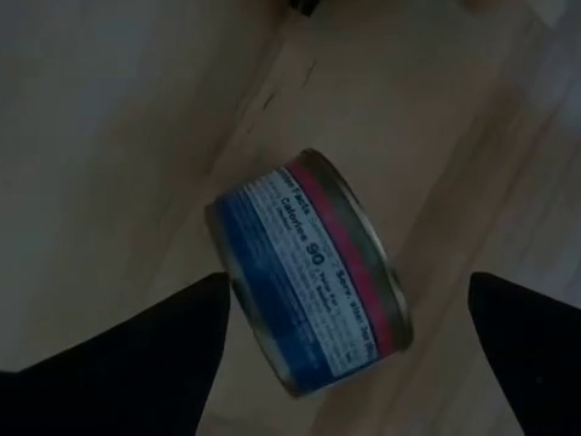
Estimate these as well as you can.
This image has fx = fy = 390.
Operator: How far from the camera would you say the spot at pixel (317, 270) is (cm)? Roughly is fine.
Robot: It's roughly 11 cm from the lens.
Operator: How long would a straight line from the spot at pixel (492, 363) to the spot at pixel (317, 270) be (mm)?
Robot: They're about 48 mm apart.
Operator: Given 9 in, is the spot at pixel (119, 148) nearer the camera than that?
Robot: Yes
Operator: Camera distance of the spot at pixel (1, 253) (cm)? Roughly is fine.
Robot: 16 cm.
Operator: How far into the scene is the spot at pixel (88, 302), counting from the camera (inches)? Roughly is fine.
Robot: Approximately 7 in.
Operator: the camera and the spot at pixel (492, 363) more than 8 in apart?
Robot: No
